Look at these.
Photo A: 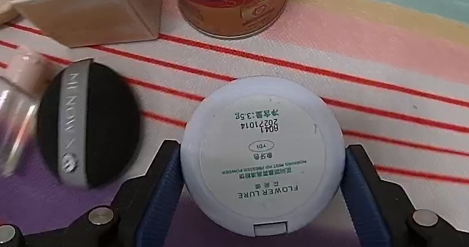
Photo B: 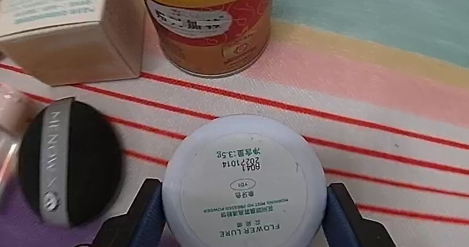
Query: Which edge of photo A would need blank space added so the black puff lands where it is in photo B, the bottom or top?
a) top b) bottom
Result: a
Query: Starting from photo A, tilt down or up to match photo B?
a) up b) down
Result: a
